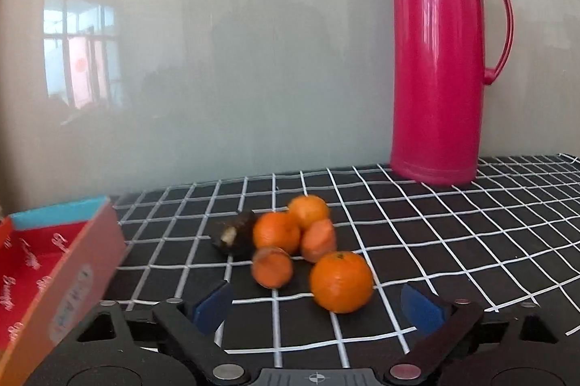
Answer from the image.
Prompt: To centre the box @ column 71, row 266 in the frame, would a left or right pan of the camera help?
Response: left

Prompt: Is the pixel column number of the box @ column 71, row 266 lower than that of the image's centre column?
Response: yes

